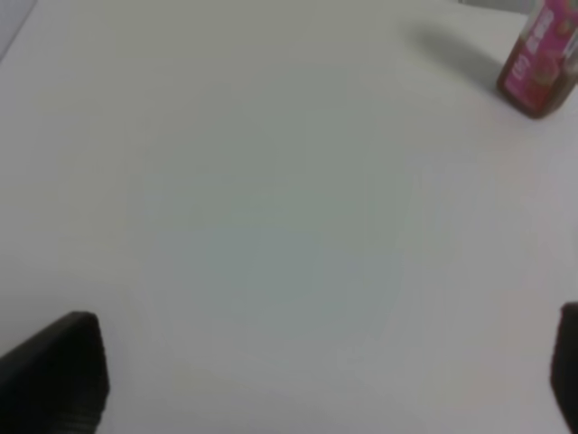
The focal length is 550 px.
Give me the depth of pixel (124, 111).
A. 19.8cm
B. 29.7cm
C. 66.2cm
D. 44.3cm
D.
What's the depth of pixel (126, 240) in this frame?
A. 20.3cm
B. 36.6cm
B.
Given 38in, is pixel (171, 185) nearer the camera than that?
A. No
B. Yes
B.
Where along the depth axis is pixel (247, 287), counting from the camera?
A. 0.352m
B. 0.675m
A.
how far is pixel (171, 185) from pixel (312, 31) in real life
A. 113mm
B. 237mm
B.
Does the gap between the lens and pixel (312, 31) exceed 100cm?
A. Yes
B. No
B.
